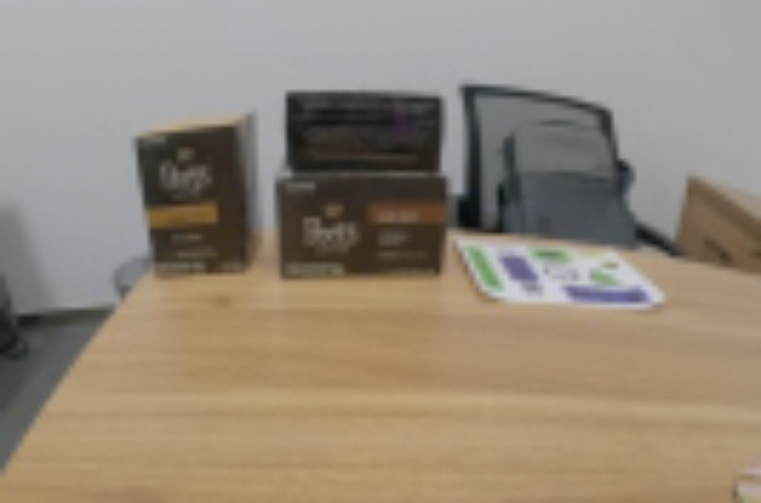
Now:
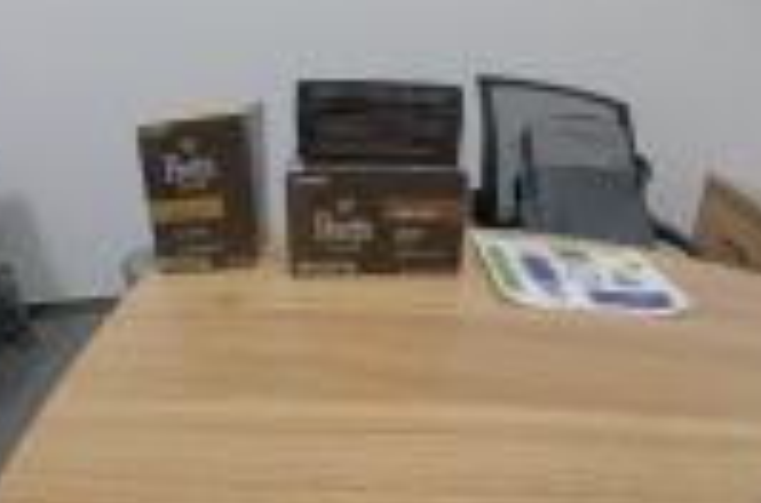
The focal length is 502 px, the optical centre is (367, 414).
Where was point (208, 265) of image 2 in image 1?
[203, 269]
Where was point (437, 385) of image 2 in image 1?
[421, 375]
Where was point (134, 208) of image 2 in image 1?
[129, 218]
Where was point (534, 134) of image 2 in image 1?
[517, 140]
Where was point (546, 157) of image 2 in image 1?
[529, 163]
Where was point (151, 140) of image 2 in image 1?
[148, 150]
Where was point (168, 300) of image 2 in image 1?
[165, 301]
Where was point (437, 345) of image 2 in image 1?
[421, 339]
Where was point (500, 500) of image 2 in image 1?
[480, 475]
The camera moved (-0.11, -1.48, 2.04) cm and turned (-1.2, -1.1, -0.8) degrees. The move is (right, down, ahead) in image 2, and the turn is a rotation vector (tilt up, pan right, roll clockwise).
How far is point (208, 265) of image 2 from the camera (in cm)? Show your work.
Same point in image 1: (203, 269)
Lens distortion: too large to triangulate
Depth by eye: about 42.5 cm
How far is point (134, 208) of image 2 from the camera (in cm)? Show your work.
Same point in image 1: (129, 218)
Lens distortion: too large to triangulate
Depth by eye: about 154.2 cm
